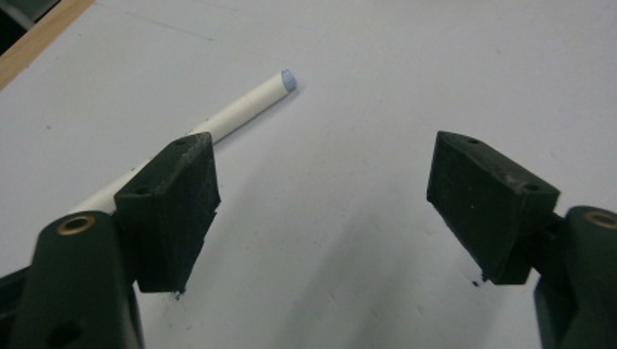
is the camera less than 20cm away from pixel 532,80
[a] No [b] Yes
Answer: b
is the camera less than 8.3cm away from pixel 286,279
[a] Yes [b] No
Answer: b
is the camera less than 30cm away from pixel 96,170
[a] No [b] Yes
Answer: b
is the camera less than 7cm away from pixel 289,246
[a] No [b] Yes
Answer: a
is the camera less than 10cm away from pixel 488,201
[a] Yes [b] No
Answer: a
